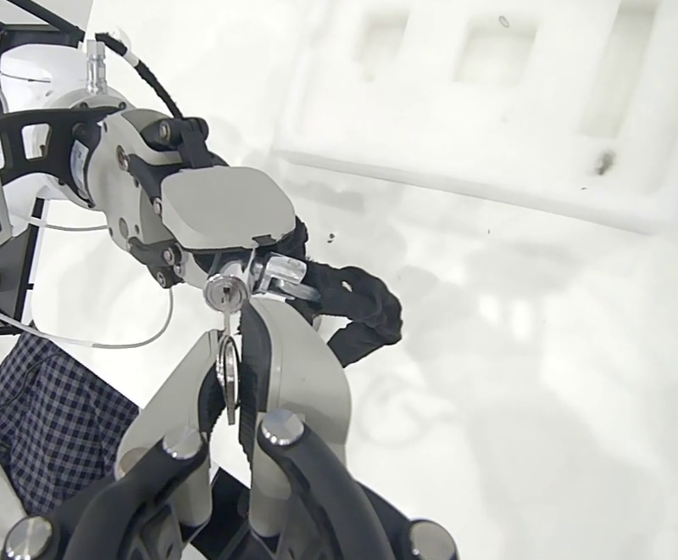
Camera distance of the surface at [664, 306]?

32.9 cm from the camera.

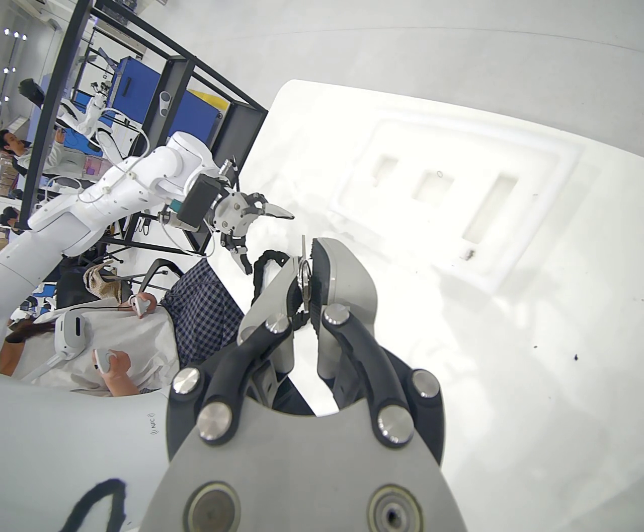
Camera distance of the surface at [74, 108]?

211.8 cm from the camera.

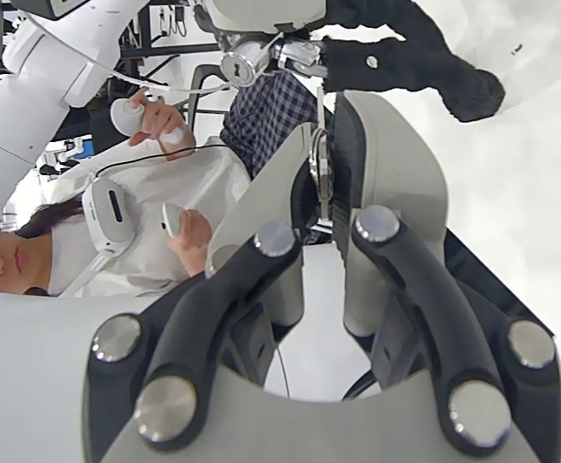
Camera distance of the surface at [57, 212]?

86.9 cm from the camera.

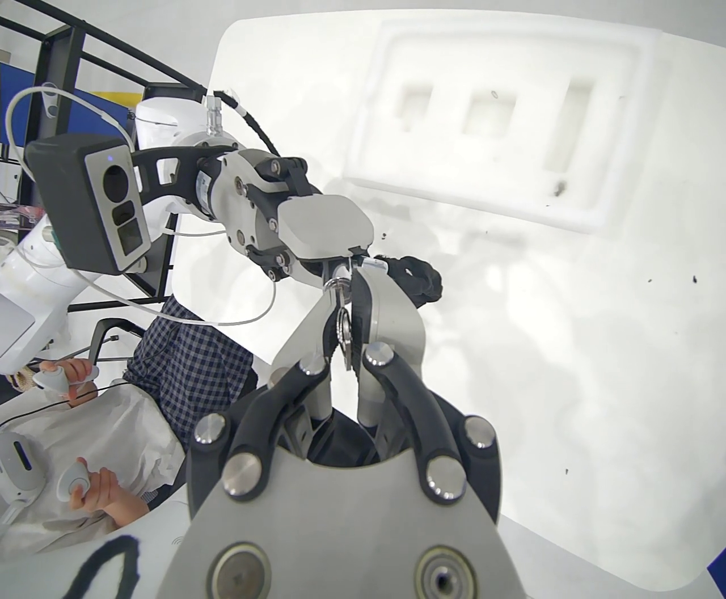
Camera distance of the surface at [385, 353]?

8.1 cm from the camera.

